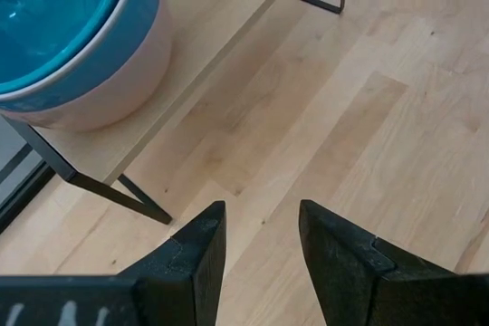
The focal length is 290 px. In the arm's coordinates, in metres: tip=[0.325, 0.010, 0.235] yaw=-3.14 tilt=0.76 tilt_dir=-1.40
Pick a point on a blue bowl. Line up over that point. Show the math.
Blue bowl: at (14, 37)
Spot straight below the gripper: (284, 266)
Gap right in the picture ~ -0.193 m
Gap up in the picture ~ 0.155 m
Picture right, in the arm's axes = (cos(yaw), sin(yaw)) = (cos(-3.14), sin(-3.14)) = (-1.000, -0.002)
Picture up, in the arm's axes = (-sin(yaw), cos(yaw)) = (0.002, -1.000)
Move = gap right * picture right + gap up * picture up = -0.193 * (-1.000, -0.002) + 0.155 * (0.002, -1.000) = (0.193, -0.155) m
Goal = tip + move = (0.325, 0.010) + (0.193, -0.155) = (0.518, -0.145) m
Length of the move = sqrt(0.193**2 + (-0.155)**2) = 0.248 m
Lined up to begin with (within 0.02 m)? 0.248 >= 0.02, so no
